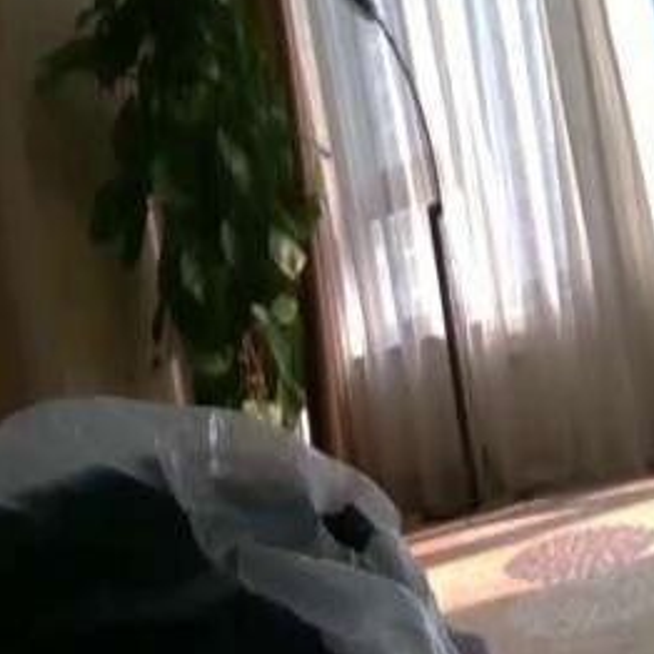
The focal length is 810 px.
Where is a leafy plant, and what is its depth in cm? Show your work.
Position in the image: (163, 41)
Edge pixels: (98, 196), (291, 127)
Apparent span = sqrt((291 - 98)**2 + (196 - 127)**2) = 205 px
Actual span ~ 59.8 cm
Depth = focal length * actual span / apparent span = 810 * 59.8 / 205 = 236.3 cm
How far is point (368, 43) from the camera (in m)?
2.94
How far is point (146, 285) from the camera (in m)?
2.79
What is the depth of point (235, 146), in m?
2.39
